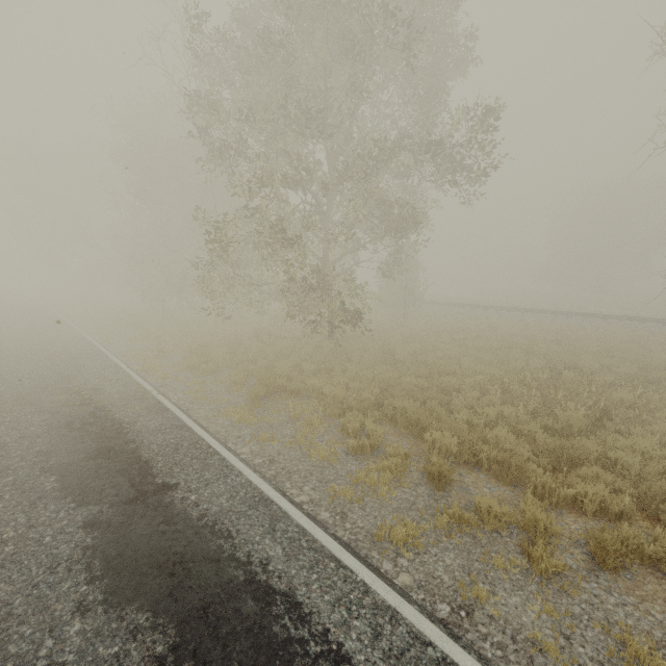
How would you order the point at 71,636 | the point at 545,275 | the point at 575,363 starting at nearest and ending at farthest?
1. the point at 71,636
2. the point at 575,363
3. the point at 545,275

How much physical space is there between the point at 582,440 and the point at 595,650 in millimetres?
4990

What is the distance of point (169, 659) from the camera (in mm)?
3047

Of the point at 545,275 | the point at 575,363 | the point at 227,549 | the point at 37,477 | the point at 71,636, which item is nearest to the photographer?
the point at 71,636

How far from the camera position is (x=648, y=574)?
4.25 meters

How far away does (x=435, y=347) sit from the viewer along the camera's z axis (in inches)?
643

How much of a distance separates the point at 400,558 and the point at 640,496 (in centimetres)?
469

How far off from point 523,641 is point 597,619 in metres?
0.98

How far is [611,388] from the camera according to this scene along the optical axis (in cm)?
1045

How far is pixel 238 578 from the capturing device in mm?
3895

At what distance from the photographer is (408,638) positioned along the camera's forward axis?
10.9ft

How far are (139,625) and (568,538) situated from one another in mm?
5544

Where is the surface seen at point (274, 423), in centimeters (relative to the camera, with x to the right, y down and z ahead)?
(-147, 225, 831)

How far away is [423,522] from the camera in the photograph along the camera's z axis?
5.08 m

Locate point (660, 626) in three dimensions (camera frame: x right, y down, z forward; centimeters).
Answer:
(357, 320, 363)

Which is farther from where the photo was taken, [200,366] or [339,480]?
[200,366]

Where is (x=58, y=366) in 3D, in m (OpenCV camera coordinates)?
(-9.78, 1.21, 11.88)

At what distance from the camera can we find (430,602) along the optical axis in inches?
150

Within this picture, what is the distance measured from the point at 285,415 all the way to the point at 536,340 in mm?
14363

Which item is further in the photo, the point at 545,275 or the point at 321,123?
the point at 545,275

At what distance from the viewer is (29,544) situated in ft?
14.0

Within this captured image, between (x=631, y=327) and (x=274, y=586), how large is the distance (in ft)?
87.3

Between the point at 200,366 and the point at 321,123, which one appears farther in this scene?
the point at 200,366
